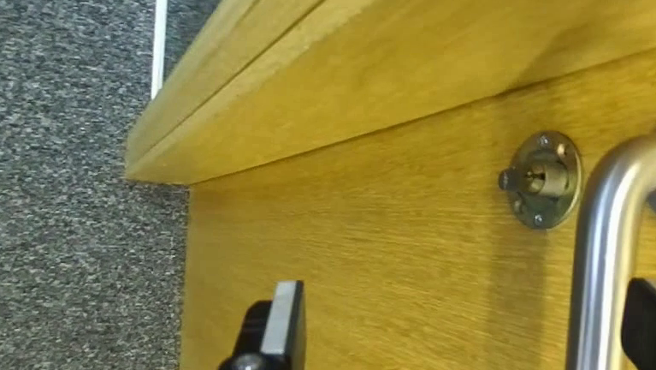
[INFO] farther from camera (the surface at 332,91 vs the surface at 543,15): the surface at 332,91
[INFO] extra depth of the surface at 114,220 over the surface at 611,135: 32.4 inches
[INFO] point-to-point distance the surface at 332,91–the surface at 74,356: 35.7 inches
[INFO] the surface at 133,213 to the surface at 611,135 straight line: 38.1 inches
[INFO] camera-to-surface at 25,265 distance: 39.9 inches
